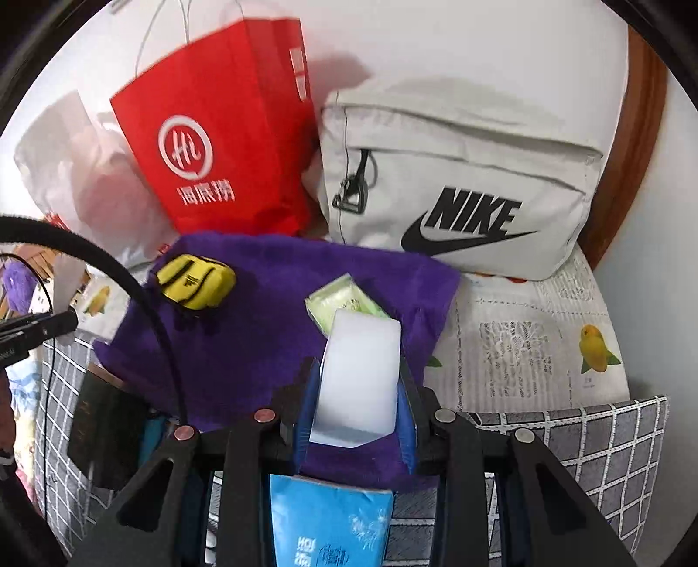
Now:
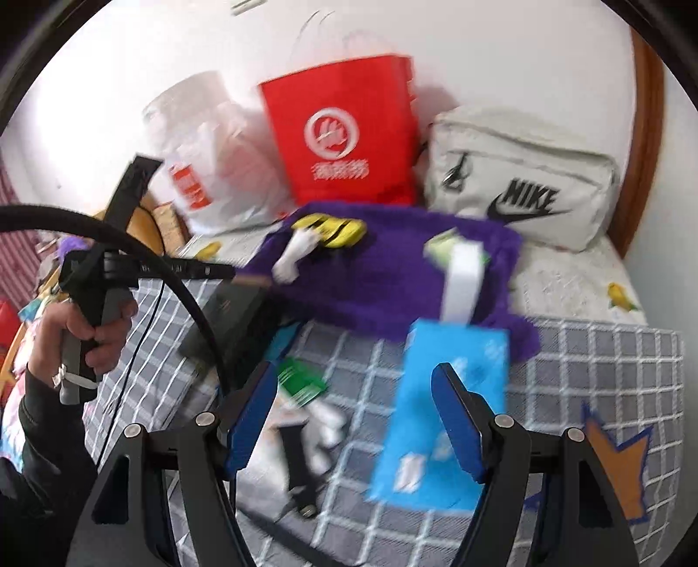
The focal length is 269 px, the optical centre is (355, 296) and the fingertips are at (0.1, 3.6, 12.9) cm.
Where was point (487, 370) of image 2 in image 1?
[350, 553]
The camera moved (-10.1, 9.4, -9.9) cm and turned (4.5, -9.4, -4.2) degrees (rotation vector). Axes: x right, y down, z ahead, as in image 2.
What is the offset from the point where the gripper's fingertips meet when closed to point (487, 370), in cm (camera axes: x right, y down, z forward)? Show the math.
Match in image 1: (350, 553)
Lens distortion: too large to triangulate
Depth by eye ≈ 18.6 cm
Right of the camera ≈ 10.3 cm
Down from the camera ≈ 5.7 cm
Offset = (right, down, depth) − fingertips = (10.3, 5.7, 18.6) − (0.1, 3.6, 12.9) = (10.2, 2.1, 5.7) cm
Between the fingers? no
